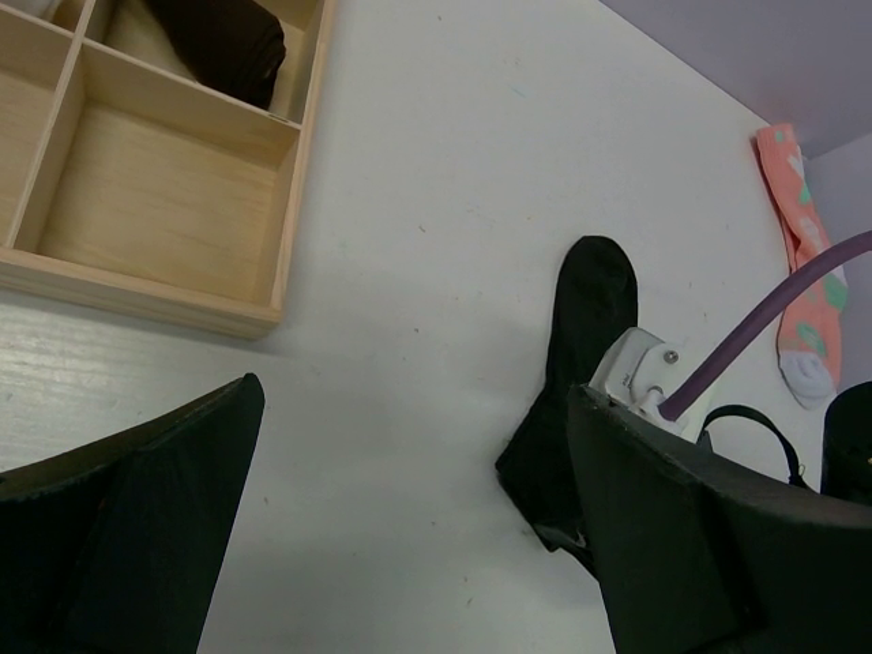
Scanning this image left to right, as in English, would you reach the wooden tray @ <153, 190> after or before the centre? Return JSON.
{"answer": "before"}
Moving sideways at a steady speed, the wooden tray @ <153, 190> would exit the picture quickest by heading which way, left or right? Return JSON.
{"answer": "left"}
